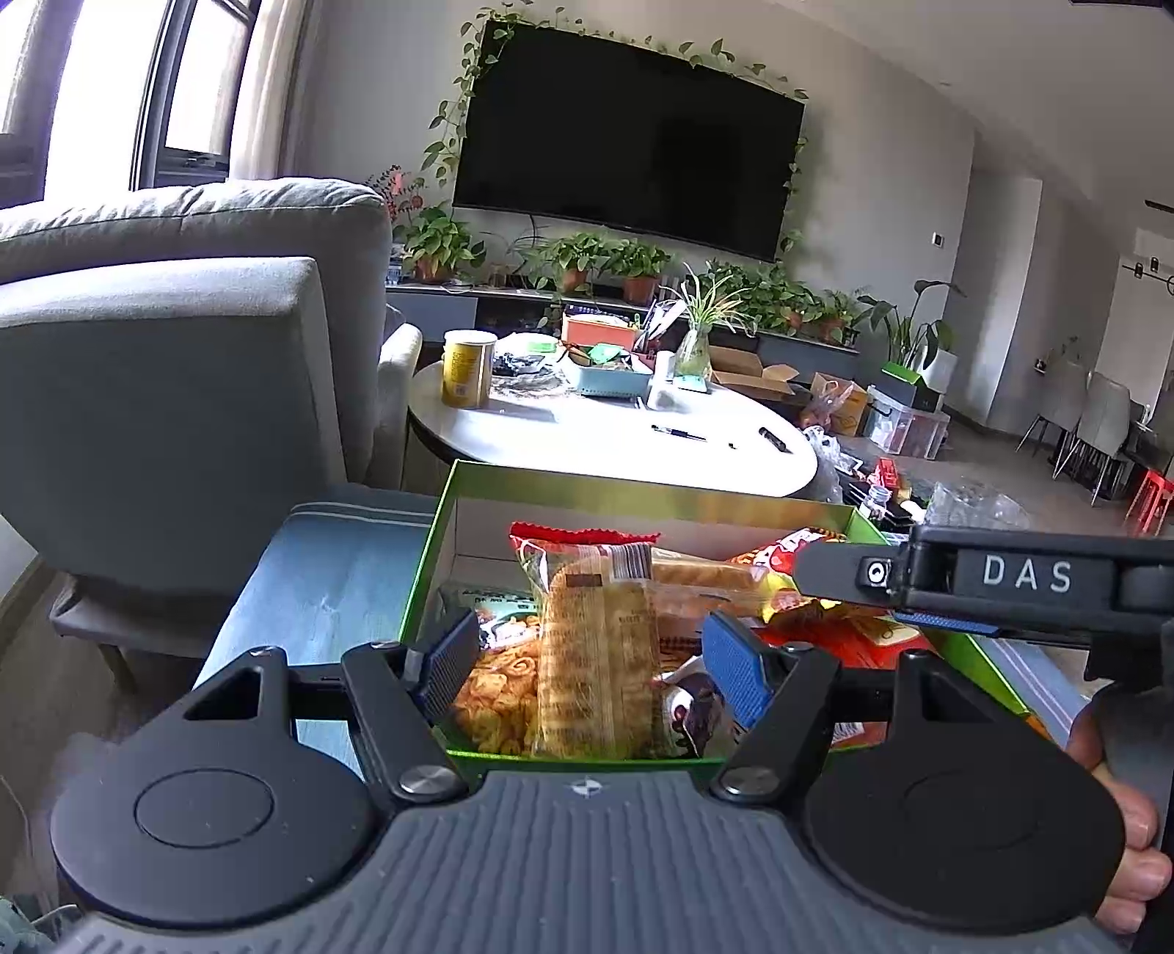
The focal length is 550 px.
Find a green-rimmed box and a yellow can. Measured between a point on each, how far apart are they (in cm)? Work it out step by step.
Green-rimmed box: pixel (514, 481), depth ≈ 30.1 cm
Yellow can: pixel (468, 368), depth ≈ 78.8 cm
Difference in the image plane ≈ 22.3 cm
Depth difference = 78.8 - 30.1 = 48.7 cm
Straight-line distance = sqrt(difference in the image plane^2 + depth difference^2) = sqrt(22.3^2 + 48.7^2) = 53.6 cm
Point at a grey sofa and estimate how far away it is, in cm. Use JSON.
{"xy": [169, 353], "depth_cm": 28.8}
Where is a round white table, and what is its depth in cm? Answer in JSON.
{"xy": [624, 448], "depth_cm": 76.3}
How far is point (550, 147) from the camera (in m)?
1.910
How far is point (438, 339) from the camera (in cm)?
201.3
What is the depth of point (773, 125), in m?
2.003
